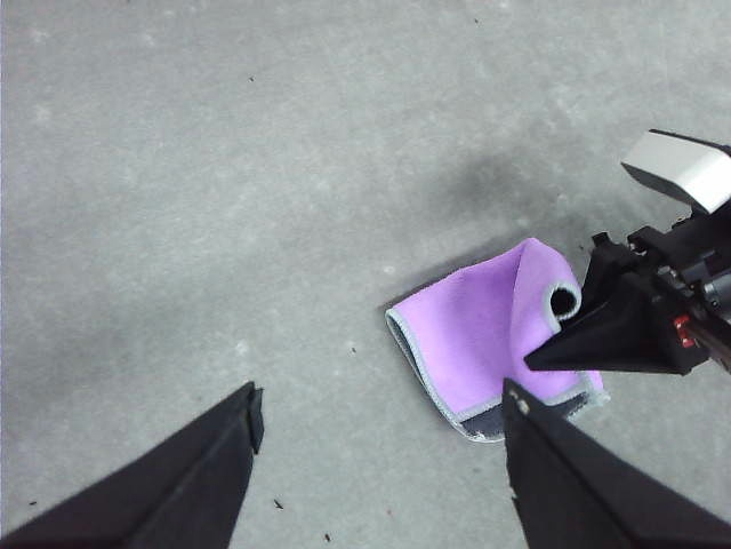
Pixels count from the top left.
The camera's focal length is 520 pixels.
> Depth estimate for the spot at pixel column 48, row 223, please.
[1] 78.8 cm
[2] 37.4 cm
[2]
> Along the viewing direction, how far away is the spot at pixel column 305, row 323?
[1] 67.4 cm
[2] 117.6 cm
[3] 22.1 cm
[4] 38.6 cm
[4]
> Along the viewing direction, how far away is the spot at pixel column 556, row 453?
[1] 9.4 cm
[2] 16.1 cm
[1]
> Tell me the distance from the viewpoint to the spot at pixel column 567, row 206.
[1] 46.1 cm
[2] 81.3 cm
[1]
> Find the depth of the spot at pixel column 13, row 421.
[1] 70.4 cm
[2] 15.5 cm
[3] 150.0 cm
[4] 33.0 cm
[4]
